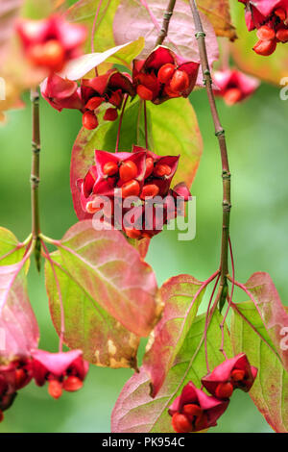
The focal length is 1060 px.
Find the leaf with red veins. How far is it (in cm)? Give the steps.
Location: (171, 326)
Opposite edges: (151, 394), (188, 275)
Size in the image = sqrt((188 - 151)**2 + (394 - 275)**2) = 125 px
True size ~ 3.0 cm
Distance = focal length * true size / size in the image = 1060 * 3.0 / 125 = 25.4 cm
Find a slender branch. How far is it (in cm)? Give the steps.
Location: (35, 172)
Opposite edges: (35, 89), (38, 268)
Size in the image = sqrt((38 - 35)**2 + (268 - 89)**2) = 179 px
True size ~ 4.0 cm
Distance = focal length * true size / size in the image = 1060 * 4.0 / 179 = 23.7 cm
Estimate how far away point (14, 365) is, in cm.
23.1
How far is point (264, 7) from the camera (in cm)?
25.4
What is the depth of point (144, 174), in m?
0.243
